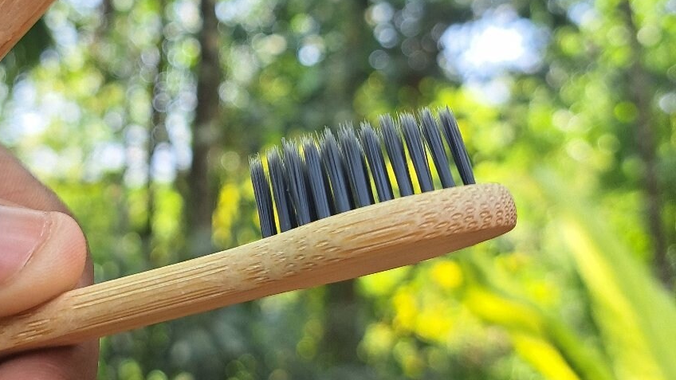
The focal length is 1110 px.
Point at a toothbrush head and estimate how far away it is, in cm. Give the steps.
Location: (358, 168)
Opposite edges: (255, 195), (461, 140)
Size in the image = √((461 − 255)² + (195 − 140)²) = 213 px
Actual size ≈ 2.9 cm
Distance from the camera = focal length × actual size / size in the image = 1110 × 2.9 / 213 = 15.1 cm
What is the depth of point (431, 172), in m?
0.15
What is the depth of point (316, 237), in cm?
13.8
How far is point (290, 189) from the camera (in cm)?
15.2
